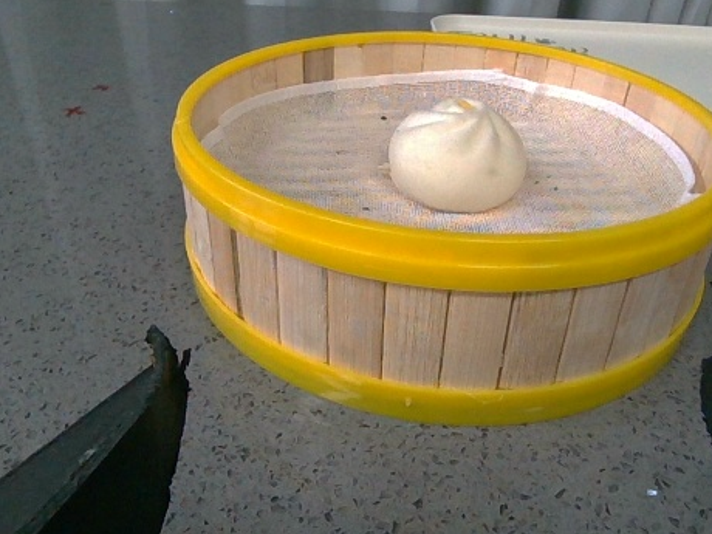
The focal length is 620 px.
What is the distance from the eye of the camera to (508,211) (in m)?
0.250

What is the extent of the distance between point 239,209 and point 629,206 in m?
0.166

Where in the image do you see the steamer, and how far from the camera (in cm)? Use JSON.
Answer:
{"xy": [454, 316], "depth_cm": 16.9}

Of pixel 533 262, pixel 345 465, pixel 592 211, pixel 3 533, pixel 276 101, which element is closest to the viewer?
pixel 3 533

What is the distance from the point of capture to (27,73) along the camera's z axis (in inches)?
18.14

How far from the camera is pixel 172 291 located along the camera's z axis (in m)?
0.246

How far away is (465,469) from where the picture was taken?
18.0cm

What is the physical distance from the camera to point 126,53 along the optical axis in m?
0.521

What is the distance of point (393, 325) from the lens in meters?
0.175

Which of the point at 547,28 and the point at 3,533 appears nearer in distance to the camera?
the point at 3,533

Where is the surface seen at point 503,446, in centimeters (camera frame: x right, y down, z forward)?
(4.5, 5.5, 18.7)

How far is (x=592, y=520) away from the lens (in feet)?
0.546

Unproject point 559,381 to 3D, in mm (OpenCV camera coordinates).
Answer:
(62, 35, 186)

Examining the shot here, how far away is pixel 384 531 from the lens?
163 mm

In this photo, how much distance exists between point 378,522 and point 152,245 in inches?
6.42

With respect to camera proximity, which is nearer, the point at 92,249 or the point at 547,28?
the point at 92,249

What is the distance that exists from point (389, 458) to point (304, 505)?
0.029 m

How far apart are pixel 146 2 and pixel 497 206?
1.935 ft
